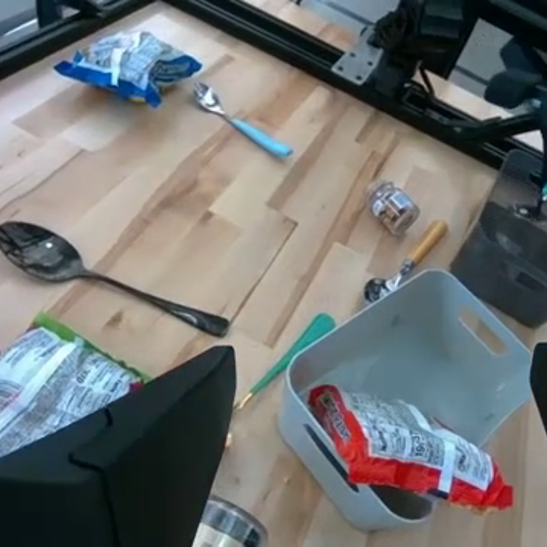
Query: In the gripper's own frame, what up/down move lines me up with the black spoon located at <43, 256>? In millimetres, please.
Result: The TCP, moving up or down in the gripper's frame to center on the black spoon located at <43, 256>, needs to go 64 millimetres down.
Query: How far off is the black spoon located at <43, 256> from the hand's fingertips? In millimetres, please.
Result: The straight-line distance between the gripper tips and the black spoon located at <43, 256> is 386 millimetres.
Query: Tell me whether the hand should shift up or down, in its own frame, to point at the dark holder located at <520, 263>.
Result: For pointing at the dark holder located at <520, 263>, the required vertical shift in the gripper's frame is down.
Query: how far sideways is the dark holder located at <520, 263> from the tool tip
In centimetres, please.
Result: Relative to the jaws, the side-to-side position of the dark holder located at <520, 263> is 17 centimetres to the right.
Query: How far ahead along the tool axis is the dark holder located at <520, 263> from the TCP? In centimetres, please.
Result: For the fingertips to be even with the dark holder located at <520, 263>, the arm must advance 38 centimetres.
